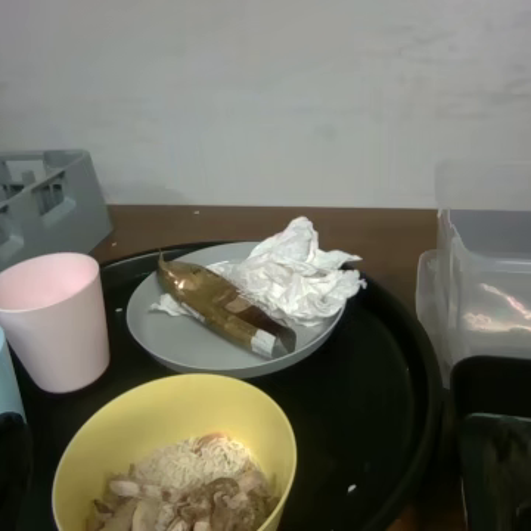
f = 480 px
<question>Quick one: the pink cup relative to the gripper fingertips, in mm, axes x right, y down, z forward?</question>
<answer>(-125, 14, 230)</answer>
